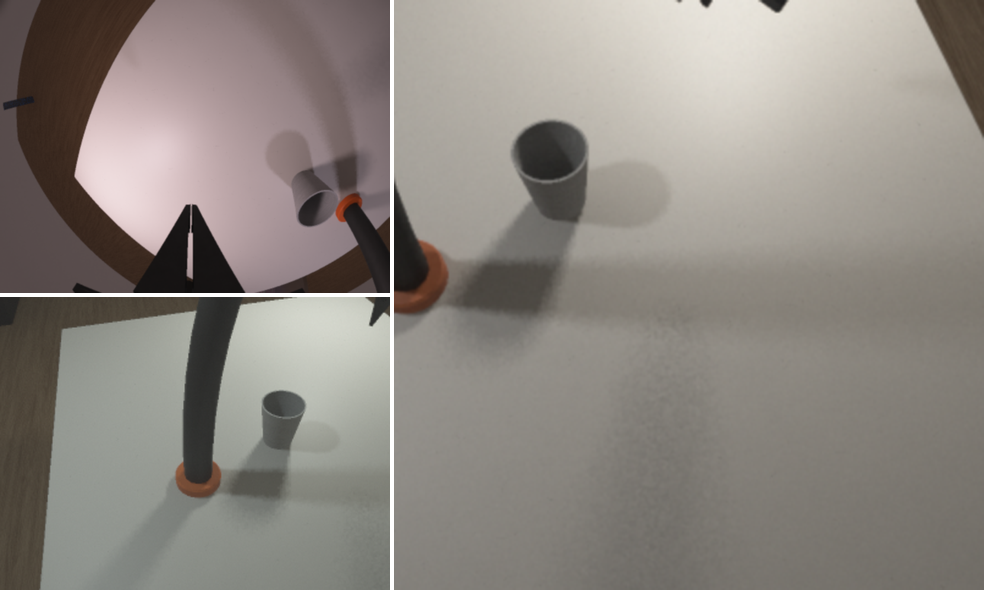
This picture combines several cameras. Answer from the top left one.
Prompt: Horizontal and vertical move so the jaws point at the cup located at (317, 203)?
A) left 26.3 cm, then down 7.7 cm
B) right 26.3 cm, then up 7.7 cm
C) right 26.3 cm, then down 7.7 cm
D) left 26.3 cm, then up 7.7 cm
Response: C)

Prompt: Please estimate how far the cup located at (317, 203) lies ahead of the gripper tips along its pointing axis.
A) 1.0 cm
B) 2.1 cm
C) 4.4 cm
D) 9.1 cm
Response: D)

